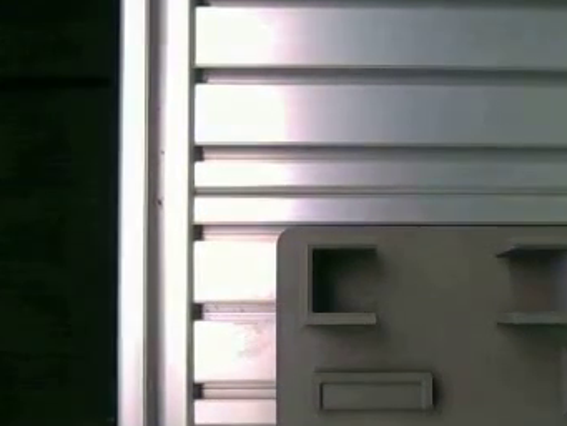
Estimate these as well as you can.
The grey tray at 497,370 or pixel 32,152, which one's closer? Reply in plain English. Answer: The grey tray at 497,370, it seems.
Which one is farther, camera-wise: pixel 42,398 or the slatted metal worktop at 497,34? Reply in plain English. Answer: Pixel 42,398 is the farther one.
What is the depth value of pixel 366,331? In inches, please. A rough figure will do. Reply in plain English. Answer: Estimated at 13 inches.
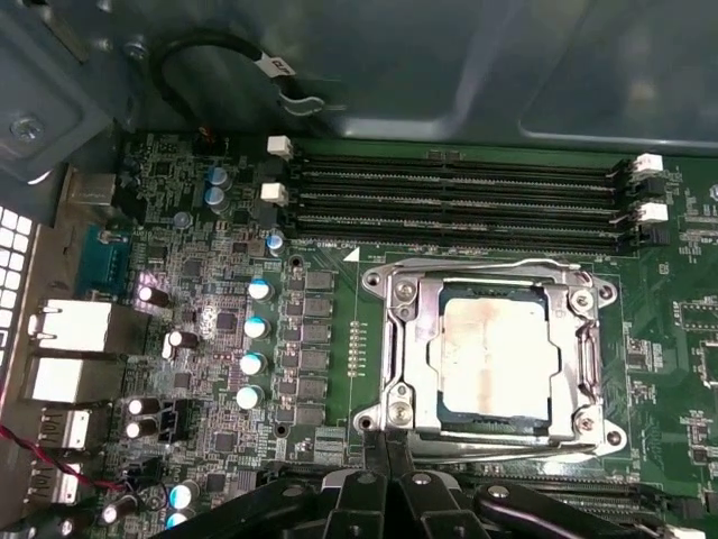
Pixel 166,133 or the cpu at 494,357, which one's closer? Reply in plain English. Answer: The cpu at 494,357, it seems.
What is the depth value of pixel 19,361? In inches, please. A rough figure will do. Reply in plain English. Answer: Estimated at 6 inches.
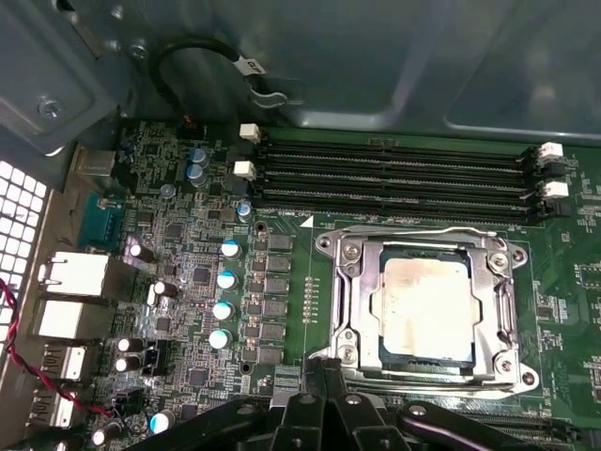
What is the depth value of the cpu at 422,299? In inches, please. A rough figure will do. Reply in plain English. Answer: Estimated at 7 inches.
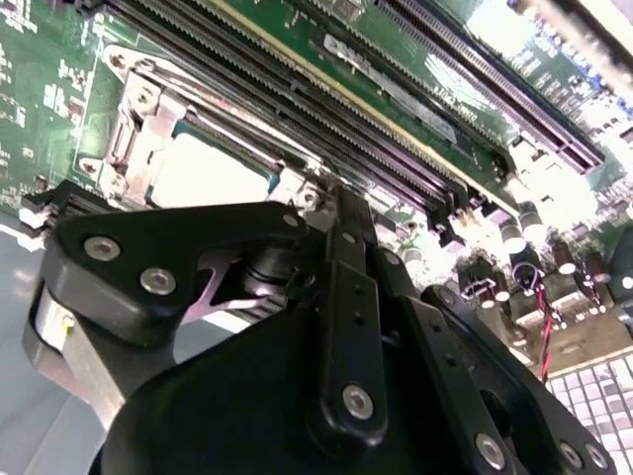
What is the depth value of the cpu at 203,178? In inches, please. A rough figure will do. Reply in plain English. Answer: Estimated at 6 inches.
